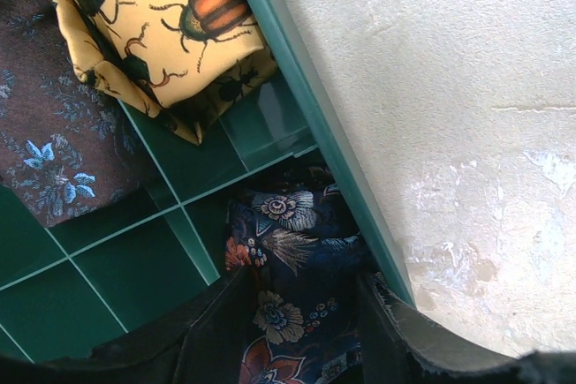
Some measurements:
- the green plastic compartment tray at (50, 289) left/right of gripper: left
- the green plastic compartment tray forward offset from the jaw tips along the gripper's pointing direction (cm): 2.4
